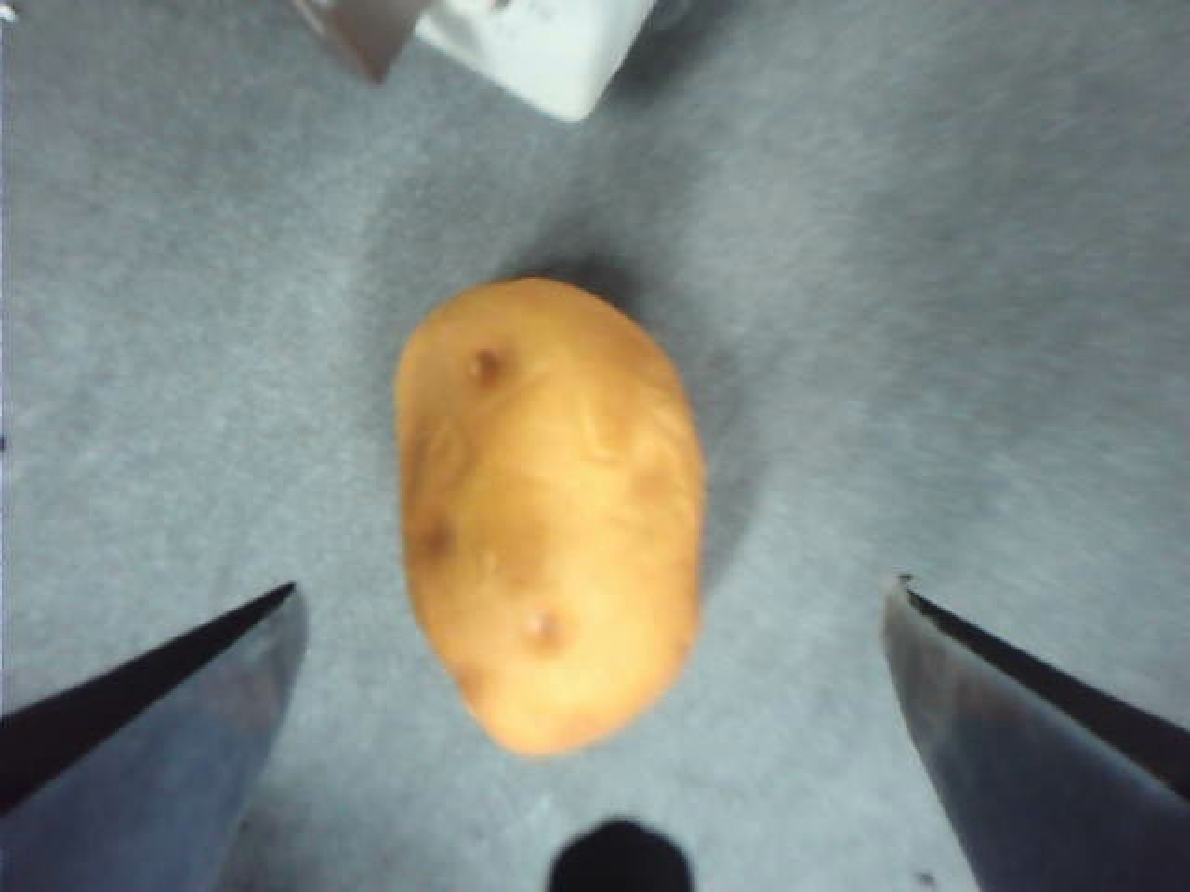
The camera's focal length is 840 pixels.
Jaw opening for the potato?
approximately 5.6 cm
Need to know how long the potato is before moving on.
approximately 8.7 cm
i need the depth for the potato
approximately 14.4 cm
